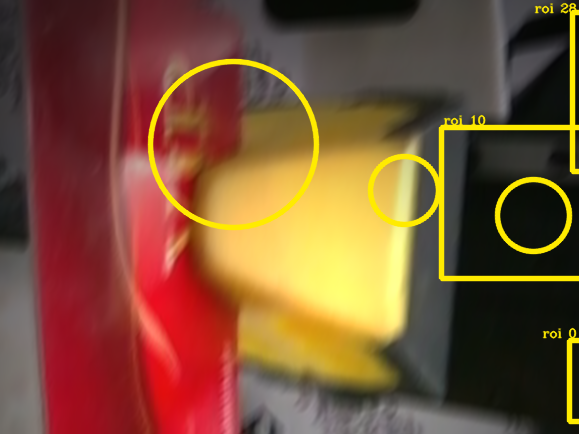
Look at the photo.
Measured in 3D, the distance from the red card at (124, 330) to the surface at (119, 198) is 1.6 centimetres.
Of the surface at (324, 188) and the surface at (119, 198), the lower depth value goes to the surface at (119, 198).
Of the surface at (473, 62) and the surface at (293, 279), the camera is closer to the surface at (293, 279).
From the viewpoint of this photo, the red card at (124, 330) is 9.3 centimetres away.
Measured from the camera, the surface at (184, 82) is 10.8 centimetres away.
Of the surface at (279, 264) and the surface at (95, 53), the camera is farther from the surface at (279, 264).
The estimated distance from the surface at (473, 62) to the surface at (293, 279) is 10.0 centimetres.
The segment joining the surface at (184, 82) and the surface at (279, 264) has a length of 3.0 centimetres.
